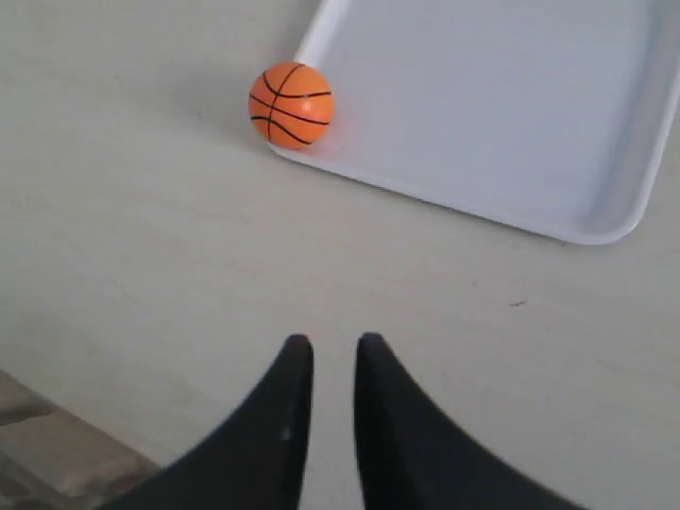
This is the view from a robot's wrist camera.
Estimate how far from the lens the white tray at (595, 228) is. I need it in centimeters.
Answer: 31.3 centimeters
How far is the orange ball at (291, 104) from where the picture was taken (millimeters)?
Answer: 342 millimeters
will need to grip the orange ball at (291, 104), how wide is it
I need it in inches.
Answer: 2.3 inches
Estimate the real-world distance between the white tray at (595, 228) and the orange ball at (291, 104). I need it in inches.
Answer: 8.0 inches
